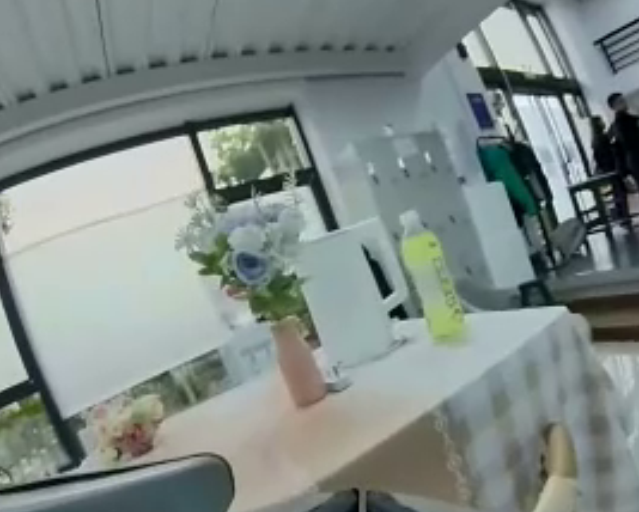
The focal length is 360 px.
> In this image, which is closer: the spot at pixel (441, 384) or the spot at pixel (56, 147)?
the spot at pixel (441, 384)
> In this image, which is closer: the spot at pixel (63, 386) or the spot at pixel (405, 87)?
the spot at pixel (63, 386)
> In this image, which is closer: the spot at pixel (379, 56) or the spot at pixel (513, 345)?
the spot at pixel (513, 345)
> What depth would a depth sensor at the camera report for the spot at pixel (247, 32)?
approx. 2.57m
